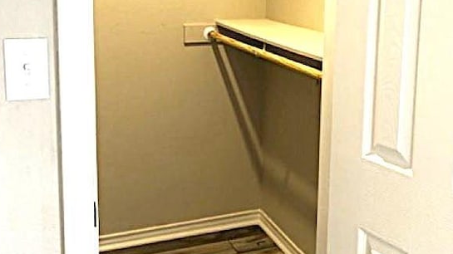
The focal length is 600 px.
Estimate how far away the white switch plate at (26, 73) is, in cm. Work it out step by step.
Opposite edges: (26, 38), (26, 101)
Actual size ≈ 12.1 cm
Size in the image = 101 - 38 = 63 px
Distance = focal length × actual size / size in the image = 600 × 12.1 / 63 = 115.2 cm
